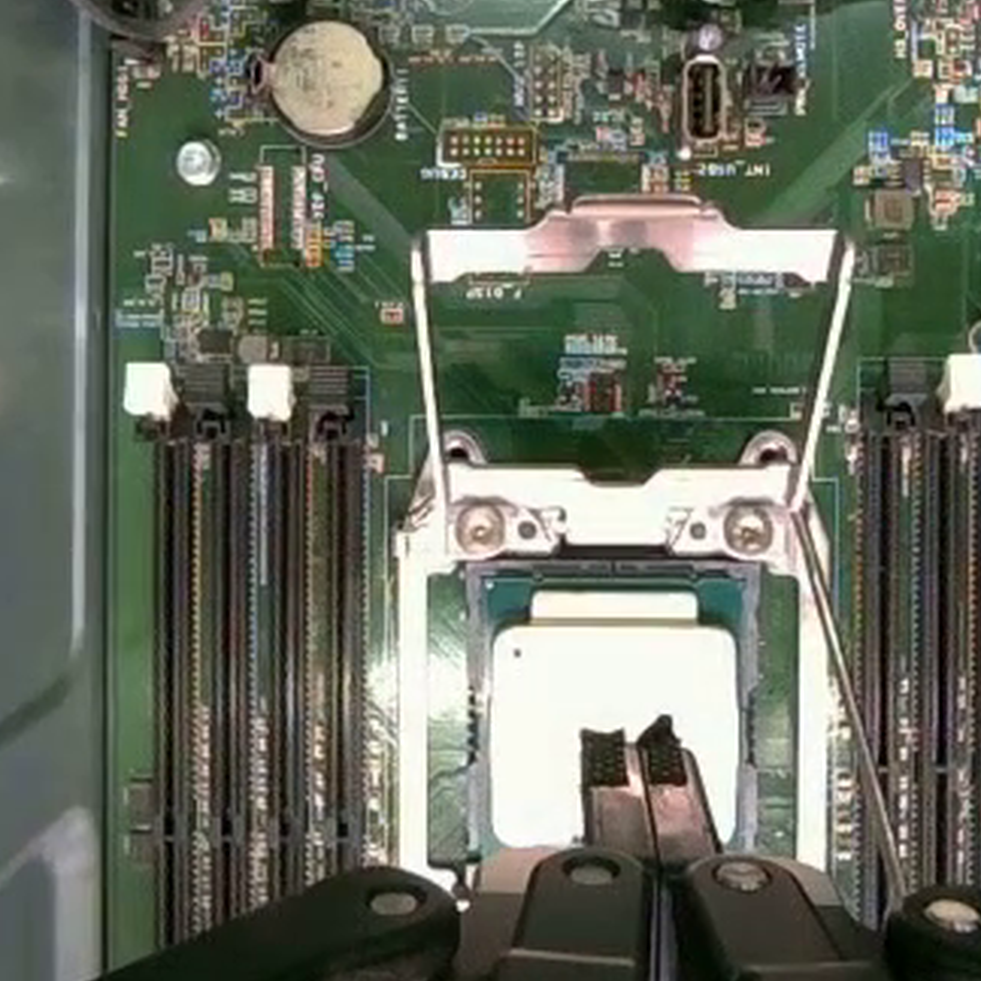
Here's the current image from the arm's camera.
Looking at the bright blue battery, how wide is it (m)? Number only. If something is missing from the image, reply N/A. N/A
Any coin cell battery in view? Yes
